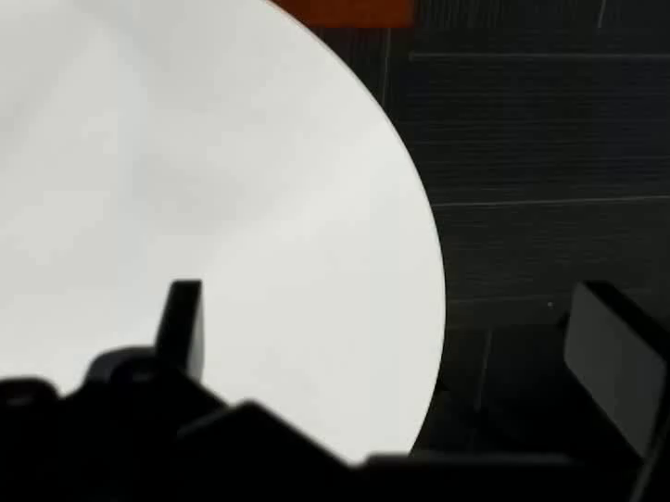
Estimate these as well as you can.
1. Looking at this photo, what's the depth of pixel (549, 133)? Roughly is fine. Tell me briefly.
Pixel (549, 133) has a depth from the camera of 1.7 m.
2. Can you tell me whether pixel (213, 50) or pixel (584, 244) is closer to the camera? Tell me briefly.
Comparing pixel (213, 50) with pixel (584, 244), the nearer to the camera is pixel (213, 50).
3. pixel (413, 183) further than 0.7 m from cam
No.
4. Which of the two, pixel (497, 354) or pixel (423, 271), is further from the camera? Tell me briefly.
Between pixel (423, 271) and pixel (497, 354), the one that lies farther from the camera is pixel (497, 354).
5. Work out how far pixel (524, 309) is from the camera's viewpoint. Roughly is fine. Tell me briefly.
The estimated depth of pixel (524, 309) from the camera is 1.9 m.
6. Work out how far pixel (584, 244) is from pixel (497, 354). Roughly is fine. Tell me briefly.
distance from pixel (584, 244) to pixel (497, 354) is roughly 0.4 m
